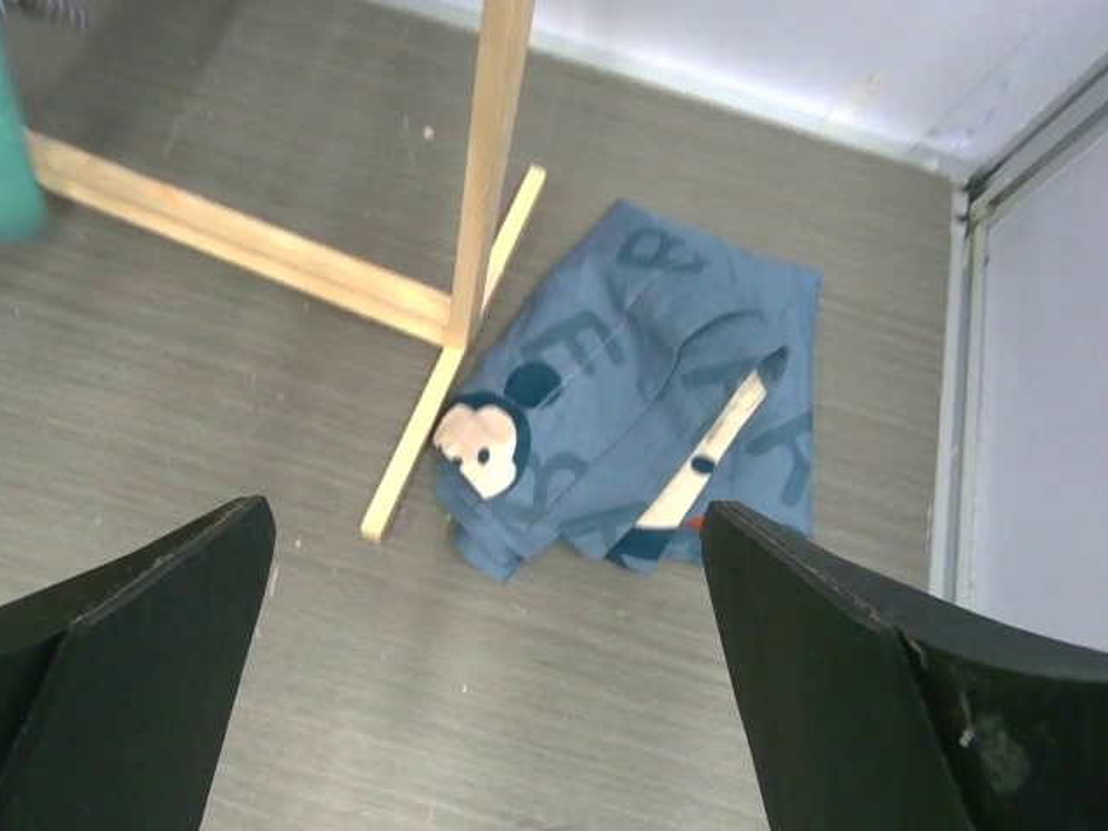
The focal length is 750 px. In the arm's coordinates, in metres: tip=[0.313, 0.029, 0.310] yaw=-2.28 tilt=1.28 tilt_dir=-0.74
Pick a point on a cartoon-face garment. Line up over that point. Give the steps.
Cartoon-face garment: at (637, 373)
Spot straight below the gripper: (430, 663)
Gap right in the picture ≈ 0.117 m
Gap up in the picture ≈ 0.163 m
Picture right, in the arm's axes = (cos(yaw), sin(yaw)) = (cos(-2.28), sin(-2.28)) = (-0.651, -0.759)
Picture up, in the arm's axes = (-sin(yaw), cos(yaw)) = (0.759, -0.651)
Move = gap right · picture right + gap up · picture up = 0.117 · (-0.651, -0.759) + 0.163 · (0.759, -0.651) = (0.048, -0.195) m
New position = tip + move = (0.313, 0.029) + (0.048, -0.195) = (0.361, -0.166) m
Distance to move = √(0.048² + (-0.195)²) = 0.201 m
Lined up to begin with (within 0.02 m)? 0.201 ≥ 0.02, so no
